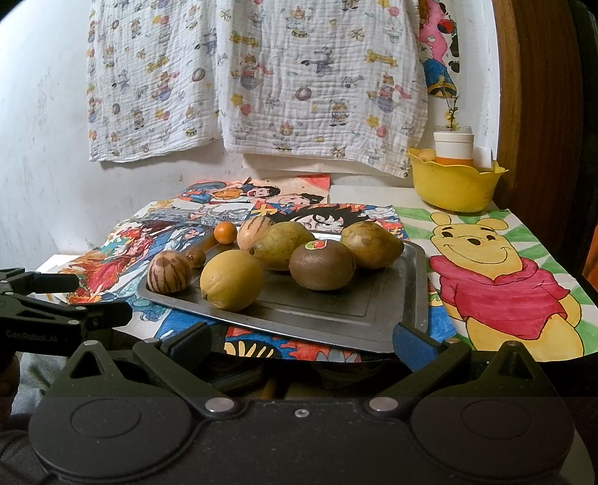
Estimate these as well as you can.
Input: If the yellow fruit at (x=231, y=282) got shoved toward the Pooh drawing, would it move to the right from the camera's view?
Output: Yes
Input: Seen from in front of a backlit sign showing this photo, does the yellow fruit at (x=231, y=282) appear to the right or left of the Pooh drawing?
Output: Left
